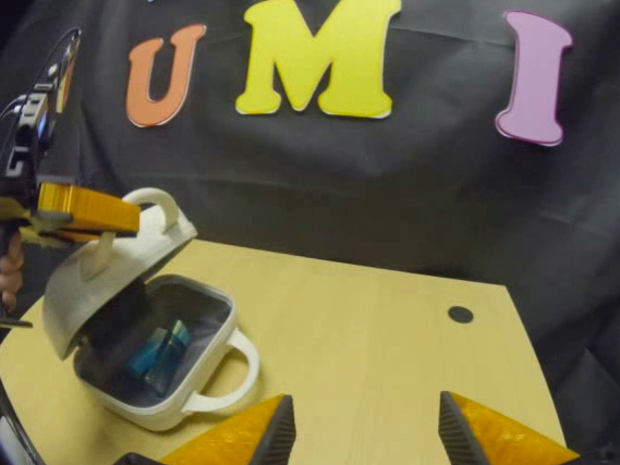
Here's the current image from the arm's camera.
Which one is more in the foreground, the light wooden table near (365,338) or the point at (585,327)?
It's the light wooden table near (365,338).
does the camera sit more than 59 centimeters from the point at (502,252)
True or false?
true
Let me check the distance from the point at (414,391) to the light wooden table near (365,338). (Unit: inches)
It comes to 6.1 inches.
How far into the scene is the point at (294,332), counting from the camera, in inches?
The point at (294,332) sits about 24.4 inches away.
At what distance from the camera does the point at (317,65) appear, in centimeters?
Roughly 74.1 centimeters.
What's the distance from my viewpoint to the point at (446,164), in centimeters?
Maybe 73.8 centimeters.
